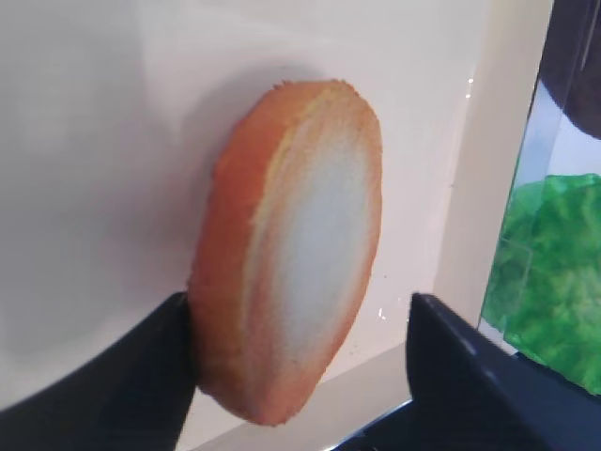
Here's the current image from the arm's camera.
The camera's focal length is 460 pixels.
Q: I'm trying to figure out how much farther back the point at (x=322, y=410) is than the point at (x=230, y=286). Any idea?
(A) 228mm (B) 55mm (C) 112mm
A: (C) 112mm
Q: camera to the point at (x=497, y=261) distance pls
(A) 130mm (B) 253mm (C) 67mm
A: (B) 253mm
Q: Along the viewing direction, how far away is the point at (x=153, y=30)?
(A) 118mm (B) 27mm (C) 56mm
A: (A) 118mm
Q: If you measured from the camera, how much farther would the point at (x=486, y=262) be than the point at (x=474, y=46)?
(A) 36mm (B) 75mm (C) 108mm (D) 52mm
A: (A) 36mm
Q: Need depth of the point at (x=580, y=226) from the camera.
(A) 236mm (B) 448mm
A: (A) 236mm
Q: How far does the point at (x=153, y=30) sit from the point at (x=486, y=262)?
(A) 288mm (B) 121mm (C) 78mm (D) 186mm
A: (D) 186mm
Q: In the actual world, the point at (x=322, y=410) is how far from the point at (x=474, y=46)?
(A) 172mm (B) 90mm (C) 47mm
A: (A) 172mm
